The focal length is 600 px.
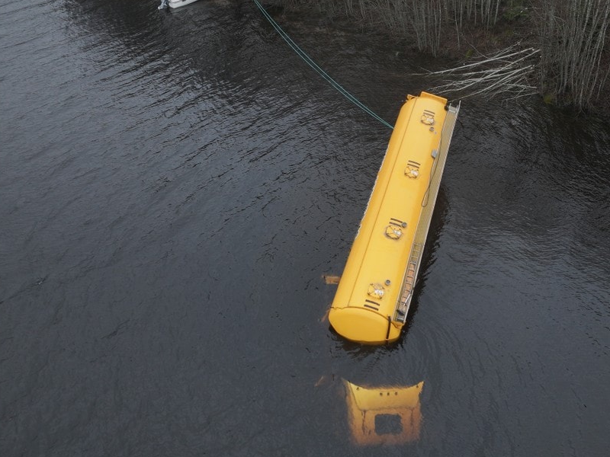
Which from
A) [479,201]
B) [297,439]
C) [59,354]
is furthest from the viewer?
[479,201]

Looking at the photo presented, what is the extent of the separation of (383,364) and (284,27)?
1244 inches

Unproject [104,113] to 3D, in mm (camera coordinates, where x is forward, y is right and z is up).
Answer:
(36011, -11658, 6694)

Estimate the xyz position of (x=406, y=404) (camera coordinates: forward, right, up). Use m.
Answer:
(18.51, 3.15, -5.50)

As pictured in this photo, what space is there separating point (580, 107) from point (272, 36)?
22.3 meters

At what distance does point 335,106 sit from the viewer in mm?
34510

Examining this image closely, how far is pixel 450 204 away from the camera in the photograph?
2645 cm

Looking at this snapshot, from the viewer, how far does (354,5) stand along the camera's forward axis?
4382 centimetres

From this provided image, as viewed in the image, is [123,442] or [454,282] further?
[454,282]

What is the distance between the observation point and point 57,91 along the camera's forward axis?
38.5 m

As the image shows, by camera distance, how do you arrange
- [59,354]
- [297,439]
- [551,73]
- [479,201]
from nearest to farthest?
[297,439], [59,354], [479,201], [551,73]

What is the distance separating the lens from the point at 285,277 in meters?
23.5

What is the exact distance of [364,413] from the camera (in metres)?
18.3

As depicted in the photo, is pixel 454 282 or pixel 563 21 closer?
pixel 454 282

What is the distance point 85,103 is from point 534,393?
3036 centimetres

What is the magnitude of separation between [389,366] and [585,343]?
6847mm

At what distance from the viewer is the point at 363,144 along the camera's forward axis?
101 feet

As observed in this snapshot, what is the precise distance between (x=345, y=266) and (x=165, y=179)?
12.6m

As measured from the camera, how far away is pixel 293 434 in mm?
18283

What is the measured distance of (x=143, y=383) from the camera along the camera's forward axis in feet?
66.9

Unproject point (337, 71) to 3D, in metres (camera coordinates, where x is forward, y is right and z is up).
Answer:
(37.88, 2.07, 9.89)

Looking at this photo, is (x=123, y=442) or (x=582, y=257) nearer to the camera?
(x=123, y=442)

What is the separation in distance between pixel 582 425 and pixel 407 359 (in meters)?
5.68
